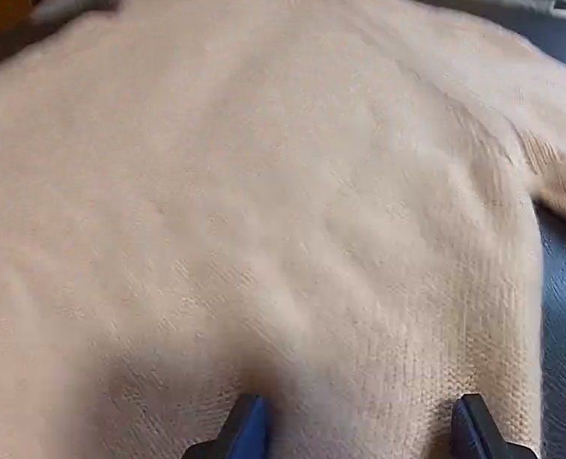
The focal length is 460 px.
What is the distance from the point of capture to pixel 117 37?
0.358 metres

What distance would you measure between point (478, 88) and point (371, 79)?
0.060 metres

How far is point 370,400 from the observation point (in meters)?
0.126

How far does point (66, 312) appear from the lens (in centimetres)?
17.2

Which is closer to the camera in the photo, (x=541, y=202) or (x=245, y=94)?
(x=541, y=202)

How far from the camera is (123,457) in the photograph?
5.02 inches

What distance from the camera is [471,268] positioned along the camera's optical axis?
0.150 meters

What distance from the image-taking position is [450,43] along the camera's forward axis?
0.271m

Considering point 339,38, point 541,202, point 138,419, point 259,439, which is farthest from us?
point 339,38

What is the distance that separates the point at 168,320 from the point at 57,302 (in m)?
0.056

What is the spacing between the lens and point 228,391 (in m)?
0.139

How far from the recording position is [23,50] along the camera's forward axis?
18.11 inches

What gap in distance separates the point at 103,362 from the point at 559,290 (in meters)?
0.173

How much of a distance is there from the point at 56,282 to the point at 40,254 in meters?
0.024

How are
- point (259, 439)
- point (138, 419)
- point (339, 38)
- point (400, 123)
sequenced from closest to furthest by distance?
point (259, 439) < point (138, 419) < point (400, 123) < point (339, 38)

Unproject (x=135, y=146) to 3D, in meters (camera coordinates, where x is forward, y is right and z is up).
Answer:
(0.243, -0.082, 0.047)

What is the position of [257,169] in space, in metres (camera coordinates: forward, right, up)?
(0.210, -0.012, 0.027)

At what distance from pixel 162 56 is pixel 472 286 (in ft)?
0.877

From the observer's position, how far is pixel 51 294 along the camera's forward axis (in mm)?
180

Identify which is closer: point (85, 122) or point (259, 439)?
point (259, 439)

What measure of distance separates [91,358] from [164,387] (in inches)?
1.34

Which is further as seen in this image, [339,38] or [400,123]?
[339,38]

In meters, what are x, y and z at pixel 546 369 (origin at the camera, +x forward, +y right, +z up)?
(0.132, 0.088, -0.046)
